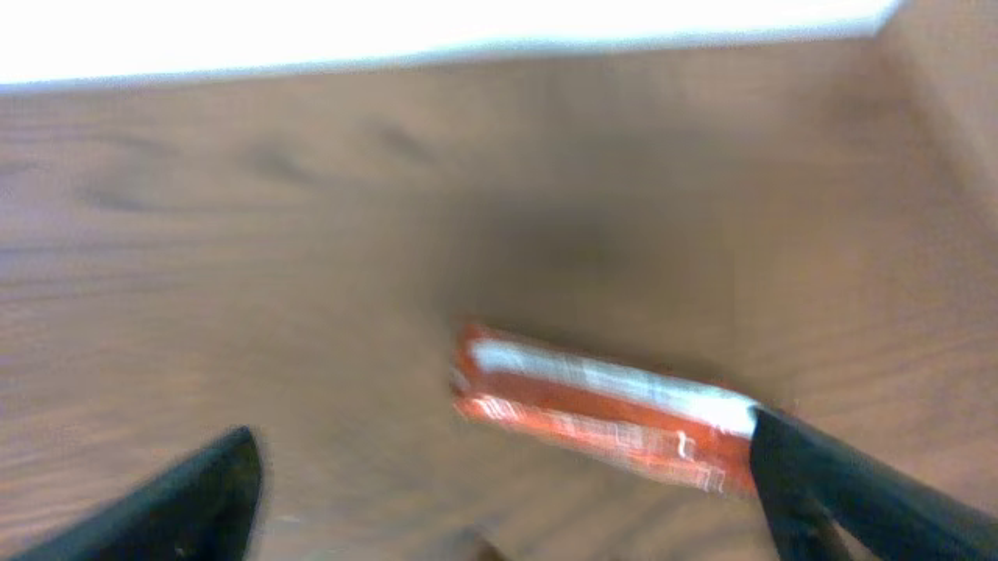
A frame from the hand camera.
(1) gripper has to go left to reach the orange snack packet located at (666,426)? Yes or no?
Solution: No.
(2) If the end effector travels 5 cm straight along where it's pointed, does it stop short of the orange snack packet? Yes or no?
Solution: Yes.
